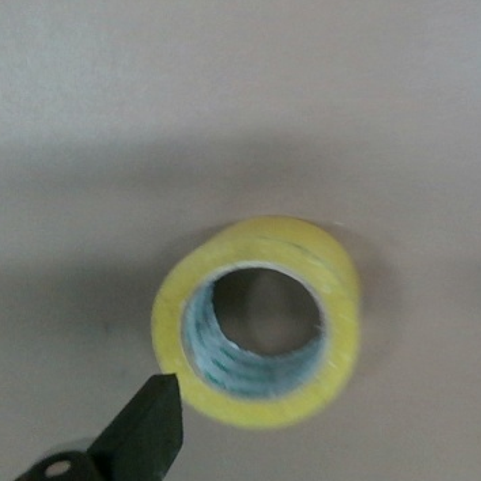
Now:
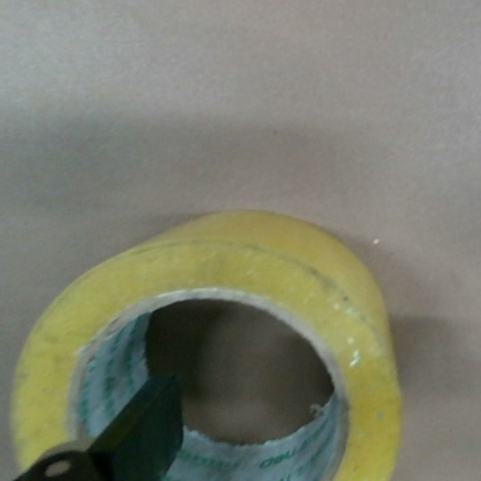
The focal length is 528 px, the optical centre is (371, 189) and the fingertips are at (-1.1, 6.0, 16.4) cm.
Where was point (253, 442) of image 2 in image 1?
[283, 354]
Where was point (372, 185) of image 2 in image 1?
[341, 183]
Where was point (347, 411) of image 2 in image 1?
[332, 337]
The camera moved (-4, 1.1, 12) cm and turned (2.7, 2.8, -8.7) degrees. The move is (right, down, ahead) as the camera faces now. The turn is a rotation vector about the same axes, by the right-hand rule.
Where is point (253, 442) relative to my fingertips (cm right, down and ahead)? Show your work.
In image 1: (283, 354)
Lens distortion: small
Corrected for the turn = (283, 354) rotated by (-2.7, -2.8, 8.7) degrees = (228, 366)
Shift in y = 366 - 442 = -76 px
Pixels from centre = 366 - 189 = 177 px
Depth = (focal length * move down - pixels from centre * move ahead) / shift = (528 * 1.1 - 177 * 12) / (-76) = (580.8 - 2124) / (-76) = -1543.2 / (-76) = 20.3 cm
Right of the camera = (x - centre x) * depth / focal length = (253 - 371) * 20.3 / 528 = -4.5 cm
Down from the camera = (y - centre y) * depth / focal length = (442 - 189) * 20.3 / 528 = 9.7 cm
Offset = (right, down, depth) - fingertips = (-4.5, 9.7, 20.3) - (-1.1, 6.0, 16.4) = (-3.4, 3.7, 3.9) cm
Is that point where the fingertips would close? no
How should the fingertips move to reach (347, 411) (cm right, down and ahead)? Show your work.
In image 1: (332, 337)
Lens distortion: small
Corrected for the turn = (332, 337) rotated by (-2.7, -2.8, 8.7) degrees = (281, 355)
Shift in x = 281 - 347 = -66 px
Pixels from centre = 281 - 371 = -90 px
Depth = (focal length * move right - pixels from centre * move ahead) / shift = (528 * (-4) - (-90) * 12) / (-66) = (-2112 - (-1080)) / (-66) = -1032 / (-66) = 15.6 cm
Right of the camera = (x - centre x) * depth / focal length = (347 - 371) * 15.6 / 528 = -0.7 cm
Down from the camera = (y - centre y) * depth / focal length = (411 - 189) * 15.6 / 528 = 6.6 cm
Offset = (right, down, depth) - fingertips = (-0.7, 6.6, 15.6) - (-1.1, 6.0, 16.4) = (0.4, 0.6, -0.8) cm
Is that point where the fingertips would close? yes
